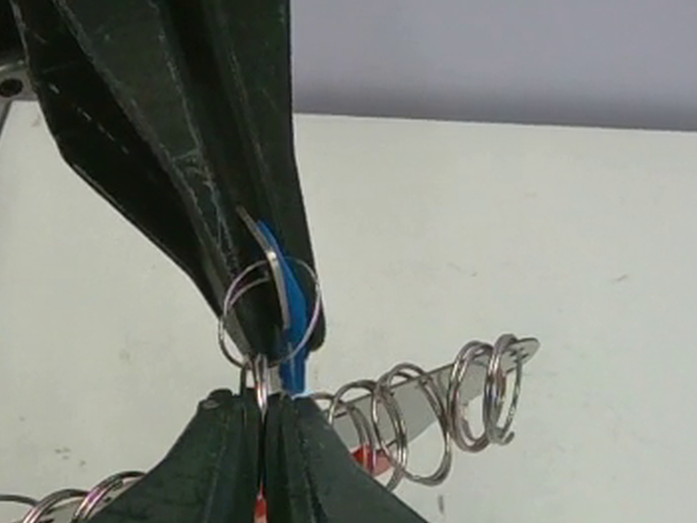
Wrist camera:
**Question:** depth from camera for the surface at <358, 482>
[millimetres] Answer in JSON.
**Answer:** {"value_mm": 100}

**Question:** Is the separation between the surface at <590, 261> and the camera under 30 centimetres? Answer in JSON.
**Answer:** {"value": false}

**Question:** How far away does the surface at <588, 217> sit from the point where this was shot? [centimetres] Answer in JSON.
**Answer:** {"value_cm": 73.6}

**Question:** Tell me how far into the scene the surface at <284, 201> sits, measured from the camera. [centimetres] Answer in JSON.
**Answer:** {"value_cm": 16.5}

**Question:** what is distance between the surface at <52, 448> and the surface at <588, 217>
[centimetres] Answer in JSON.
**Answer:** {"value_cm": 46.4}

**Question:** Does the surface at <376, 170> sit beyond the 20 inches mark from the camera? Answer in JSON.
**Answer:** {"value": true}

